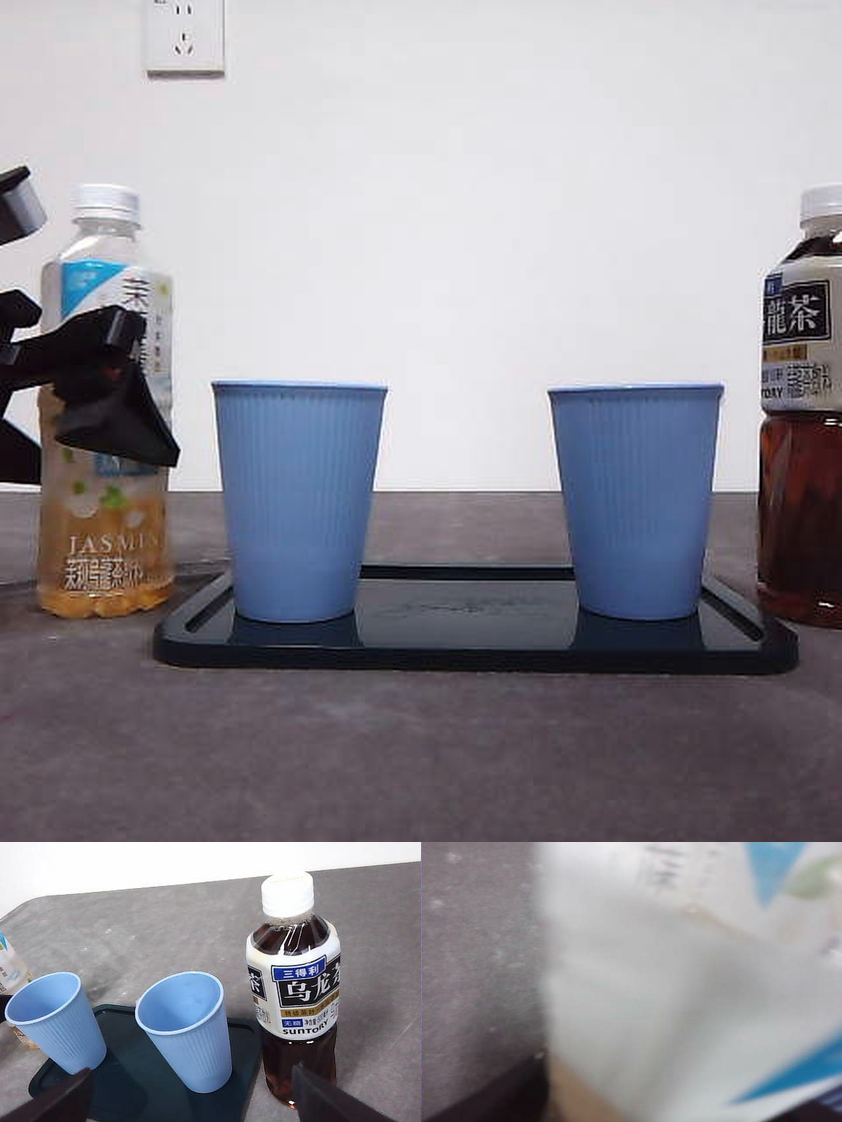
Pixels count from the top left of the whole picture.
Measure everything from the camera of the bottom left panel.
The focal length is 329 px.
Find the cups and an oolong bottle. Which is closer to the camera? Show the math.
Cups: pixel (58, 1022), depth ~ 32.9 cm
Oolong bottle: pixel (293, 992), depth ~ 21.8 cm
Depths: 21.8 < 32.9
Answer: oolong bottle
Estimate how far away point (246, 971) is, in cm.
47.4
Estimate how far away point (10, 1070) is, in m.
0.436
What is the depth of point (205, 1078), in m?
0.319
